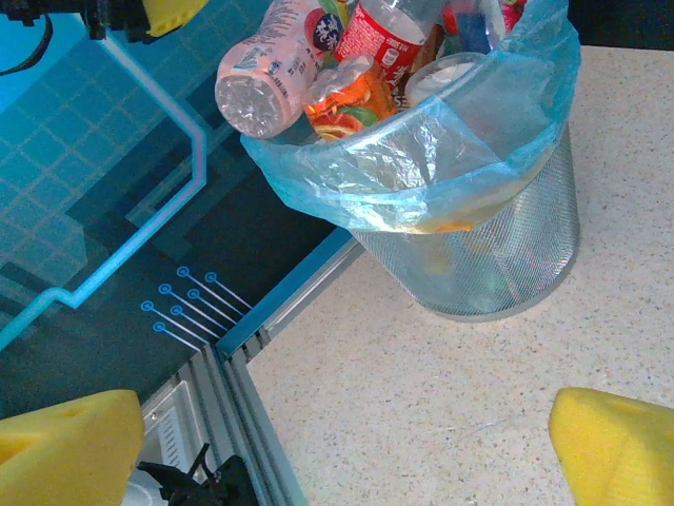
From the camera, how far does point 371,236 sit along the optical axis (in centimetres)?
37.9

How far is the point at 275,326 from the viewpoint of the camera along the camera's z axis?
64.9cm

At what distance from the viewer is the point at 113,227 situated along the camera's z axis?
0.535m

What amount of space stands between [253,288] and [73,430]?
24.30 inches

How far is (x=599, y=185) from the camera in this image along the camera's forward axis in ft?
1.535

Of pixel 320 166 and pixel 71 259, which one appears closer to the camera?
pixel 320 166

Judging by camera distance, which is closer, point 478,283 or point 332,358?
point 478,283

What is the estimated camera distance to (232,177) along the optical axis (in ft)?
1.894

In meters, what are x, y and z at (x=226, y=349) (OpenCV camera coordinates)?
(-0.183, 0.151, 0.676)

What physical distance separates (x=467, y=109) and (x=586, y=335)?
0.880ft

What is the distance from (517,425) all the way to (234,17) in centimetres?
53.7

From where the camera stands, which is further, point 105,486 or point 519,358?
point 519,358

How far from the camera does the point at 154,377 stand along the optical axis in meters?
0.672

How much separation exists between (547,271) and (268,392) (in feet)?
1.228

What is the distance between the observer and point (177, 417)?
0.617 meters

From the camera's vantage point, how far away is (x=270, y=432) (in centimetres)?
51.5

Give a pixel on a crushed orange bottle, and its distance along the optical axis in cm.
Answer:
(342,105), 28.0 cm

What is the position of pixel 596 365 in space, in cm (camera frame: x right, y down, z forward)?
(23.1, 9.7, 36.6)
